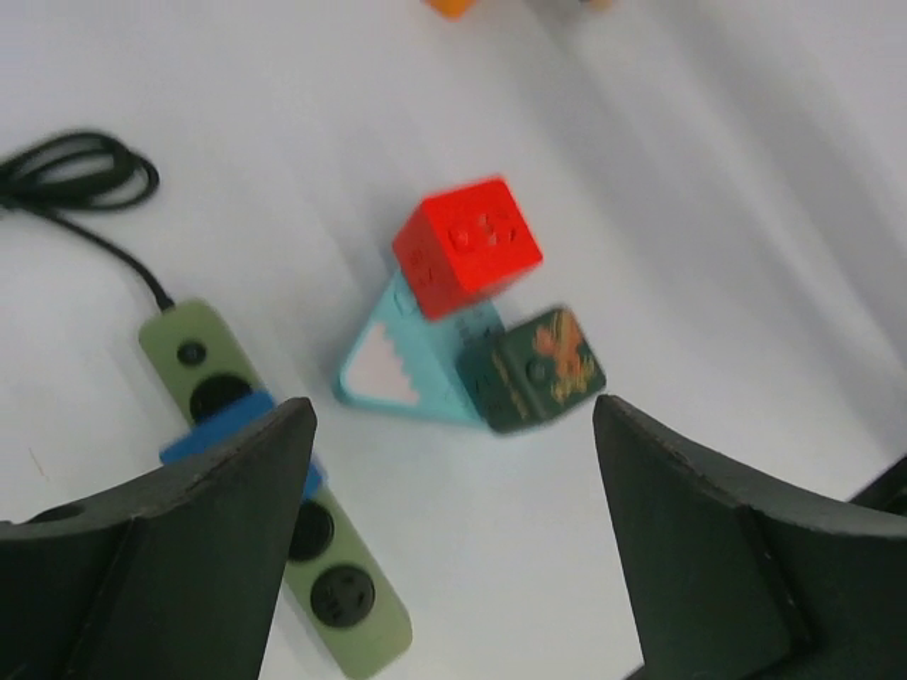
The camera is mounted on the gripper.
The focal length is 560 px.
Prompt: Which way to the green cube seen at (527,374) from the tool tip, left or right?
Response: right

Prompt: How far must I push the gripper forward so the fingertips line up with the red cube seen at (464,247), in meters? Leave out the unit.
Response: 0.151

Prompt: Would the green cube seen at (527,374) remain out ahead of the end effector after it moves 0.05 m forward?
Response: yes

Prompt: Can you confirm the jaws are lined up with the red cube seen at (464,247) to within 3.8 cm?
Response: no

